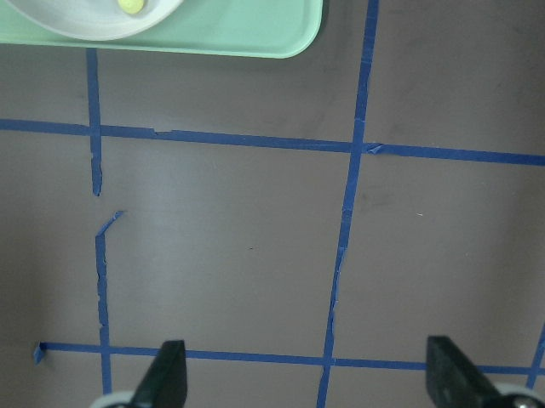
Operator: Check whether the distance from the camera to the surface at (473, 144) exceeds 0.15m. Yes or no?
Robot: Yes
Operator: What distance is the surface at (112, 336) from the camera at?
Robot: 0.407m or so.
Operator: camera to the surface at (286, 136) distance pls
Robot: That's 0.371m.
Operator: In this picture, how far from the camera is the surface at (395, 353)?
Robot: Depth: 0.413m.
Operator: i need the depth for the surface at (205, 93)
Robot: Roughly 0.362m.
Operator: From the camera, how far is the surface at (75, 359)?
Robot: Close to 0.412m.
